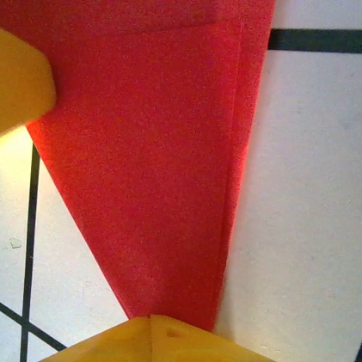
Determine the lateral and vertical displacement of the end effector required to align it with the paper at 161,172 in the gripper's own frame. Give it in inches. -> right 0.1 in, then up 1.7 in
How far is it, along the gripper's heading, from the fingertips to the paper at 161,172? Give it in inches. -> roughly 0.4 in
